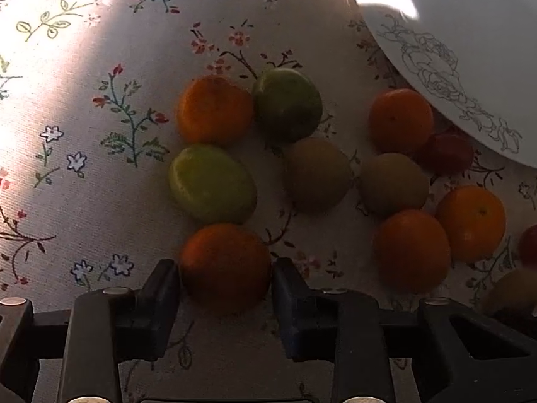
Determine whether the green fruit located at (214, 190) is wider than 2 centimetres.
Yes.
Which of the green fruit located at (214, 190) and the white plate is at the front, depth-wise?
The green fruit.
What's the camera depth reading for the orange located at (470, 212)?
17.3 centimetres.
